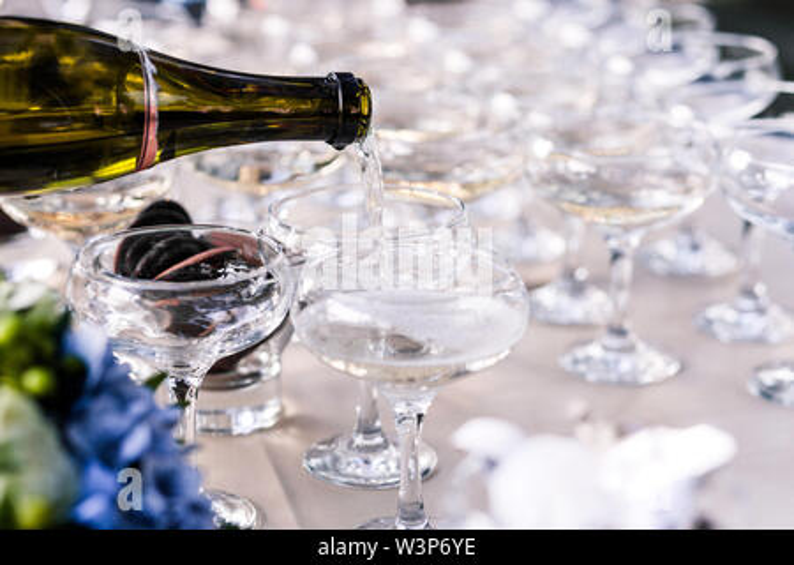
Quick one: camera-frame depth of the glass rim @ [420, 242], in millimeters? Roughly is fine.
approx. 795 millimeters
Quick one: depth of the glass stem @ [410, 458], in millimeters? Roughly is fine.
approx. 802 millimeters
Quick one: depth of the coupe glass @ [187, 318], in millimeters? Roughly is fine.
approx. 764 millimeters
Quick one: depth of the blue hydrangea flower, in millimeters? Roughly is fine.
approx. 640 millimeters
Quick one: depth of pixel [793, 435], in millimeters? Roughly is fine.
approx. 915 millimeters
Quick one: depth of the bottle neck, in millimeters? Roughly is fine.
approx. 894 millimeters
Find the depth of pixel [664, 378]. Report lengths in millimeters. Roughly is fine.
approx. 983 millimeters
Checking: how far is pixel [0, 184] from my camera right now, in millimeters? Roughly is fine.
approx. 869 millimeters
